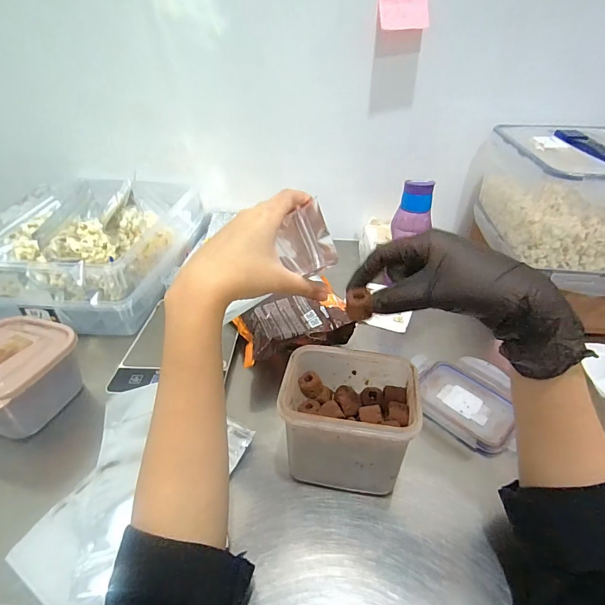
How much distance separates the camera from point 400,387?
38.1cm

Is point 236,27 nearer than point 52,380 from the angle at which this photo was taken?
No

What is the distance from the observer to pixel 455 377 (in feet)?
1.620

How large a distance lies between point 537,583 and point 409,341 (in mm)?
525

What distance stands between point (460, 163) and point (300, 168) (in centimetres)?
33.4

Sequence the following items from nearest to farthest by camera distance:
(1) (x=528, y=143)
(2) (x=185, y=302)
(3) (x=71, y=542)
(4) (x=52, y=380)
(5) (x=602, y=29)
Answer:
(2) (x=185, y=302) → (3) (x=71, y=542) → (4) (x=52, y=380) → (1) (x=528, y=143) → (5) (x=602, y=29)

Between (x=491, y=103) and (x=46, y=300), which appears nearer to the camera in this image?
(x=46, y=300)

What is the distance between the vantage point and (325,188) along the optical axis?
839 millimetres

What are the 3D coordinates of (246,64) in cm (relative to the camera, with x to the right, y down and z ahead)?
(-10.2, -43.8, 66.3)

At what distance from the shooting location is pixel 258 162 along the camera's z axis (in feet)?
2.610

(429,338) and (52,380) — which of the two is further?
(429,338)

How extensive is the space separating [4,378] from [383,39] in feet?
2.312

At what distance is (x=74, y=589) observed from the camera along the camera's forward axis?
317 millimetres

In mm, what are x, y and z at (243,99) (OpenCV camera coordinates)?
(-114, -396, 705)

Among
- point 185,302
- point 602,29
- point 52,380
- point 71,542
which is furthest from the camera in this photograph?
point 602,29

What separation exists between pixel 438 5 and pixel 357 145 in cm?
26.3

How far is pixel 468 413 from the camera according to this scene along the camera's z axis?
17.84 inches

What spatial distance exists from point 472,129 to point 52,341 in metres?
0.769

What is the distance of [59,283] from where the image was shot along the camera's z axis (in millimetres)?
548

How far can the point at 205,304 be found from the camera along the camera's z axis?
25.8 centimetres

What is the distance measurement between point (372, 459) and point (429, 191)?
43.1 cm

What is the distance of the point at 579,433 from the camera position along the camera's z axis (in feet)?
0.851

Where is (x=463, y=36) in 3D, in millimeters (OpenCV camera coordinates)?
(273, -449, 594)
